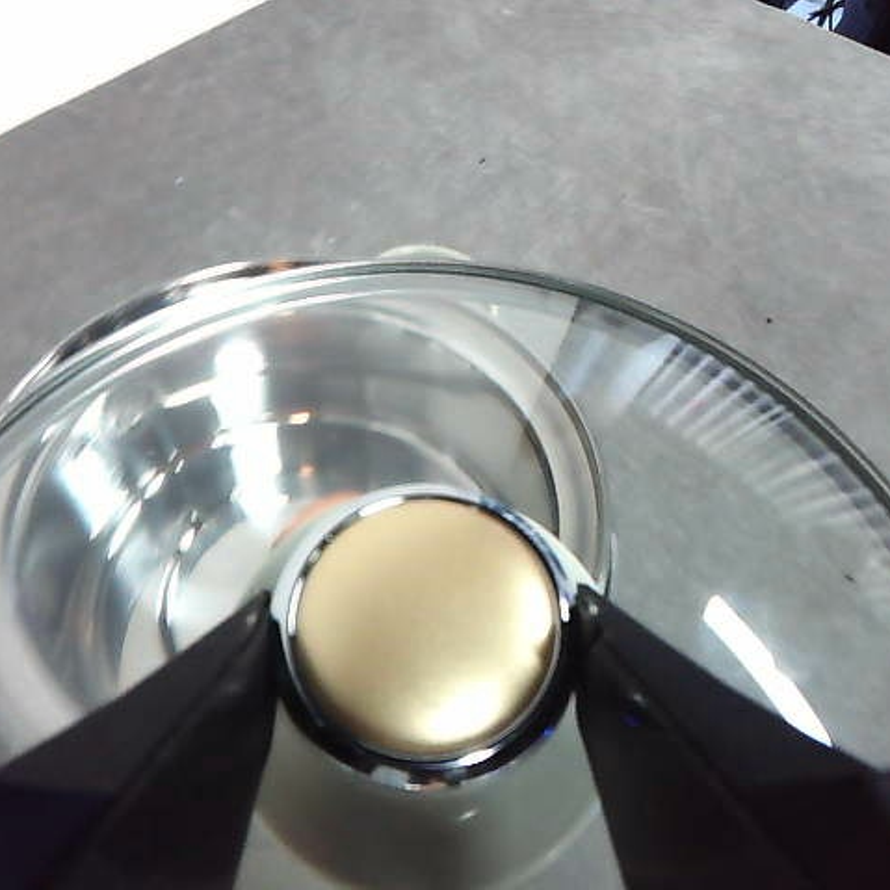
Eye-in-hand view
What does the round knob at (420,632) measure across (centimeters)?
approx. 4.2 centimeters
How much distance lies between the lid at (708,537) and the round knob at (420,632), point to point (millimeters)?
approx. 390 millimeters
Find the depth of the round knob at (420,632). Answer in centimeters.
approx. 11.1 centimeters
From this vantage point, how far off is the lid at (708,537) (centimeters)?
approx. 46.7 centimeters
